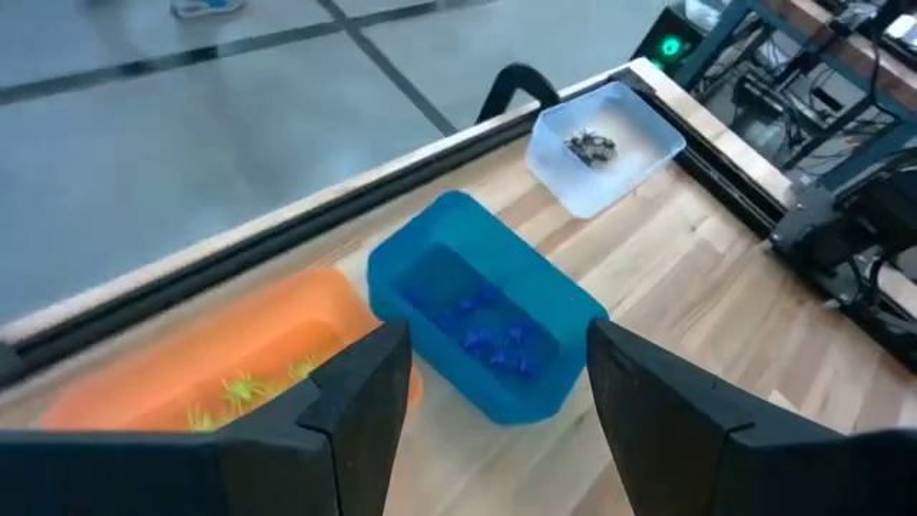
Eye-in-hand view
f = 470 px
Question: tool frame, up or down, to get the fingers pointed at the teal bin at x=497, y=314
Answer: Down.

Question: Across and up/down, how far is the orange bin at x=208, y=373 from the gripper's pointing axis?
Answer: 19.8 cm to the left, 13.8 cm down.

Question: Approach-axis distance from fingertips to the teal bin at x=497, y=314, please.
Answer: Approximately 30.3 cm.

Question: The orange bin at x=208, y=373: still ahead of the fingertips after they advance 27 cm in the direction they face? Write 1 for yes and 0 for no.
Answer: 0

